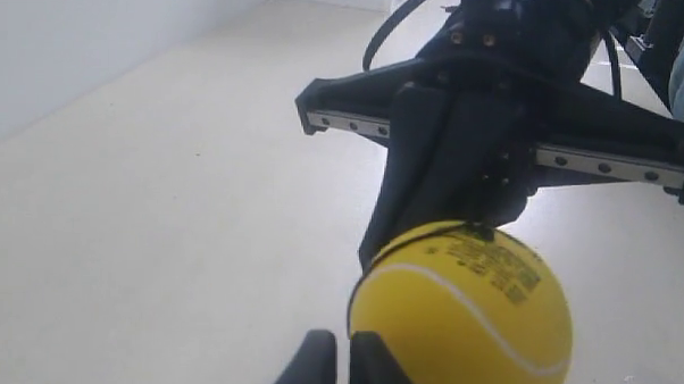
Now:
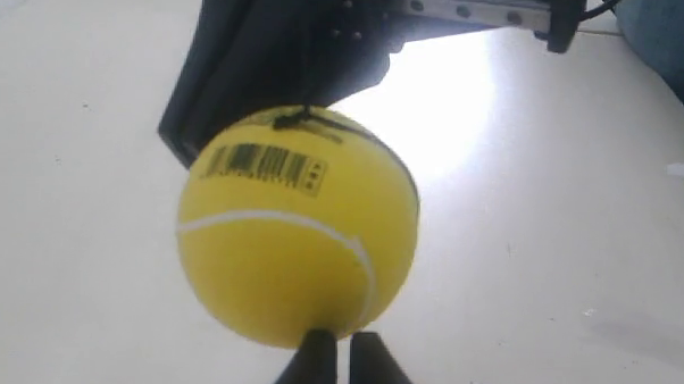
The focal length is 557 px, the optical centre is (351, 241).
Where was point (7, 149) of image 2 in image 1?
[134, 184]
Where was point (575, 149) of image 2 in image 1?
[625, 233]
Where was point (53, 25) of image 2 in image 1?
[171, 83]
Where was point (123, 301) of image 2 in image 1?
[227, 319]
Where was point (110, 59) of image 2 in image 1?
[218, 116]
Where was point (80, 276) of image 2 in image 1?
[192, 295]
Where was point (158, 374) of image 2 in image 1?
[254, 381]
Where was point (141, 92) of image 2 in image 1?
[243, 147]
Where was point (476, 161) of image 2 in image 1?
[532, 235]
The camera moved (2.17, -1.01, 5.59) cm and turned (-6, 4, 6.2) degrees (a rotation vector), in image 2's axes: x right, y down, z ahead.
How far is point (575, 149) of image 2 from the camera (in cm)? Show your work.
Same point in image 1: (625, 233)
Lens distortion: small
Corrected for the turn = (625, 233) rotated by (6, -4, -6.2) degrees = (575, 149)
Shift in x = 575 - 575 = 0 px, too small to triangulate
Depth ≈ 45.7 cm
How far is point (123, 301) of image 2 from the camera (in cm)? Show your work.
Same point in image 1: (227, 319)
Lens distortion: small
Corrected for the turn = (227, 319) rotated by (6, -4, -6.2) degrees = (193, 276)
Shift in x = 193 - 123 = 70 px
Pixels from centre = 193 - 351 = -158 px
Depth = (focal length × move right - pixels from centre × move ahead) / shift = (557 × 2.17 - (-158) × 5.59) / 70 = (1208.69 - (-883.22)) / 70 = 2091.91 / 70 = 29.9 cm
